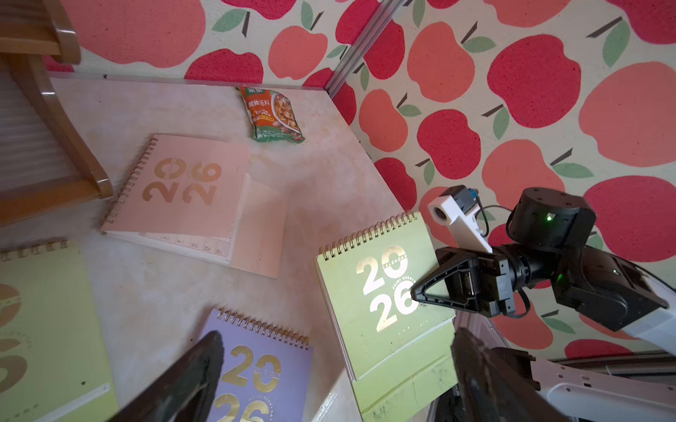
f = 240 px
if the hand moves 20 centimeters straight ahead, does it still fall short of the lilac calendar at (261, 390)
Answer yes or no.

no

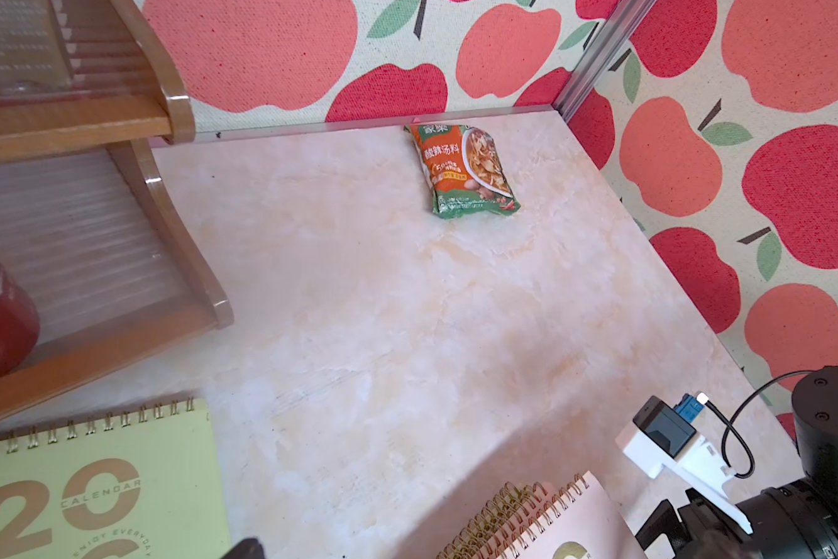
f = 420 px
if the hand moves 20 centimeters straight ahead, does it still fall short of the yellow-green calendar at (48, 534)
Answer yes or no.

no

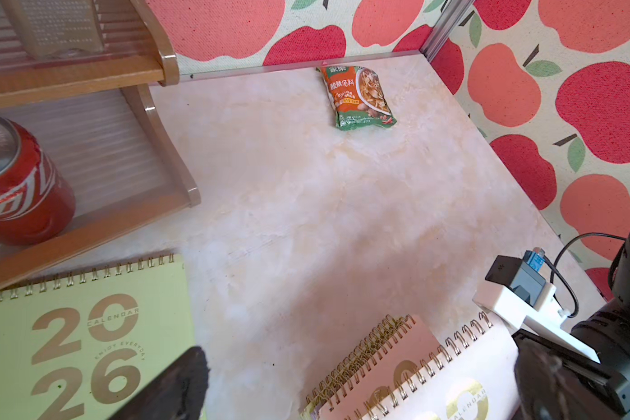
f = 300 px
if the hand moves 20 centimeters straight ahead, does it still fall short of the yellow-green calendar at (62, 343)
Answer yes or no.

no

